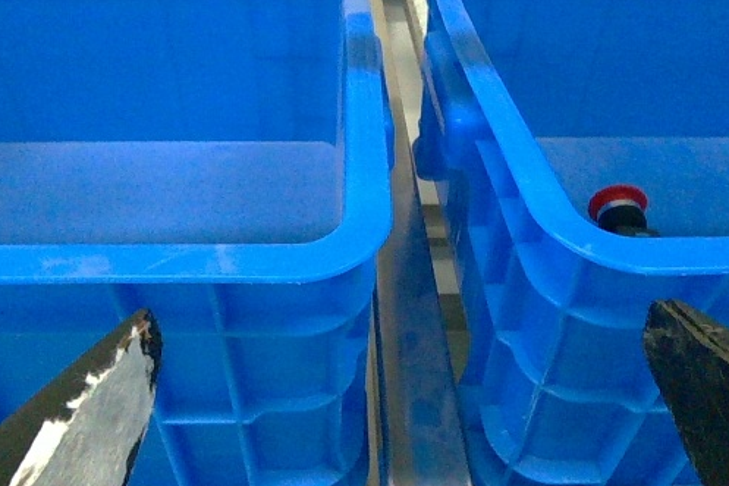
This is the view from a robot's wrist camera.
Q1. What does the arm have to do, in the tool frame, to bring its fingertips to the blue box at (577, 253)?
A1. 0.053 m right, 0.029 m down, 0.062 m forward

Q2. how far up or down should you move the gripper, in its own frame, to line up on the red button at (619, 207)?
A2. 0.139 m down

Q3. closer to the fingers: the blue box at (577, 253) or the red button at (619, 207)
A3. blue box

